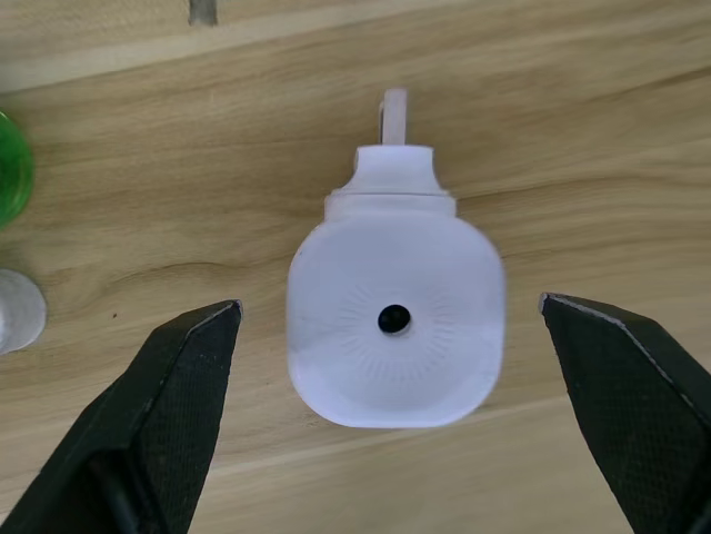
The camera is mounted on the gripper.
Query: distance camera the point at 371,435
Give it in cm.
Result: The point at 371,435 sits about 16 centimeters away.
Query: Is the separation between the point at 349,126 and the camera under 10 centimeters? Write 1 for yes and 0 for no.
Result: 0
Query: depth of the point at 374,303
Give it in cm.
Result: Roughly 10 centimeters.
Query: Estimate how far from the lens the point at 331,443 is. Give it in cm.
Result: Its depth is about 16 centimeters.
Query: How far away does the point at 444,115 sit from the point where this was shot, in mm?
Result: Its depth is about 145 millimeters.
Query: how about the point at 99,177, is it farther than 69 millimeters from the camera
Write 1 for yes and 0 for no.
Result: 1
